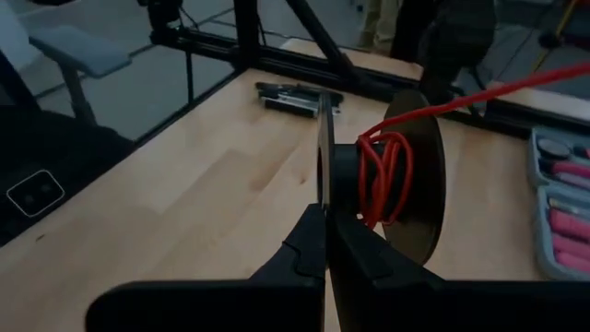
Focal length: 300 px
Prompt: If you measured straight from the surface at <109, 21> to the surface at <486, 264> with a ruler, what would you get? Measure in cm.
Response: about 362.5 cm

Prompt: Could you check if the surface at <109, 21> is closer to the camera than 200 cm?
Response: nope

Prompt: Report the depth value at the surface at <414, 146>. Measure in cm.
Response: about 12.3 cm

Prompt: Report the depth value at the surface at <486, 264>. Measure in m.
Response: about 0.307 m

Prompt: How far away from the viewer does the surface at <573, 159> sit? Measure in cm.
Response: about 39.7 cm

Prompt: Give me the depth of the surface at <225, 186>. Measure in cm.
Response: about 38.2 cm

